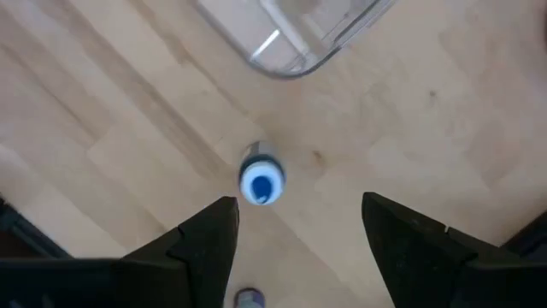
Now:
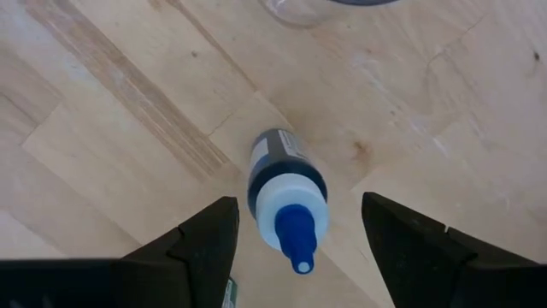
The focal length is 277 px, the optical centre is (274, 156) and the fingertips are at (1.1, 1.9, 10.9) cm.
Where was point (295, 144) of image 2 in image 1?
[272, 151]
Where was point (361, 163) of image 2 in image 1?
[319, 165]
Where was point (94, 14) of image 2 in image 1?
[141, 68]
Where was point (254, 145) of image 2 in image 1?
[244, 152]
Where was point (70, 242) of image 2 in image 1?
[116, 228]
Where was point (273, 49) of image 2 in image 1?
[256, 89]
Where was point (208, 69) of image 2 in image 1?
[213, 102]
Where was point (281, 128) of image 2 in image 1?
[263, 140]
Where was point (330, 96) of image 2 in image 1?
[296, 119]
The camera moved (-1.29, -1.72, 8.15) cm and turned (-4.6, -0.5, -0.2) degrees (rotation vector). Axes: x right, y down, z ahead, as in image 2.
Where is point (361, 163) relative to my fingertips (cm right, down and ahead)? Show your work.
In image 1: (319, 165)
Lens distortion: small
Corrected for the turn = (319, 165) rotated by (4.6, 0.5, 0.2) degrees = (322, 143)
Parallax in x = 322 − 361 = -39 px
Pixels from centre = 322 − 274 = 48 px
Depth = (focal length × move right − pixels from centre × move ahead) / parallax = (277 × (-1.29) − 48 × 8.15) / (-39) = (-357.33 − 391.2) / (-39) = -748.53 / (-39) = 19.2 cm
Right of the camera = (x − centre x) × depth / focal length = (361 − 274) × 19.2 / 277 = 6.0 cm
Down from the camera = (y − centre y) × depth / focal length = (163 − 156) × 19.2 / 277 = 0.5 cm
From the fingertips = (right, down, depth) − fingertips = (6.0, 0.5, 19.2) − (1.1, 1.9, 10.9) = (4.9, -1.4, 8.3) cm
Between the fingers? no
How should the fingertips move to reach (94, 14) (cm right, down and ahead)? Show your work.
In image 1: (141, 68)
Lens distortion: small
Corrected for the turn = (141, 68) rotated by (4.6, 0.5, 0.2) degrees = (140, 43)
Parallax in x = 140 − 94 = 46 px
Pixels from centre = 140 − 274 = -134 px
Depth = (focal length × move right − pixels from centre × move ahead) / parallax = (277 × (-1.29) − (-134) × 8.15) / 46 = (-357.33 − (-1092.1)) / 46 = 734.77 / 46 = 16.0 cm
Right of the camera ≈ -10.6 cm
Down from the camera ≈ -8.4 cm
From the fingertips = (right, down, depth) − fingertips = (-10.6, -8.4, 16.0) − (1.1, 1.9, 10.9) = (-11.7, -10.3, 5.1) cm
Between the fingers? no
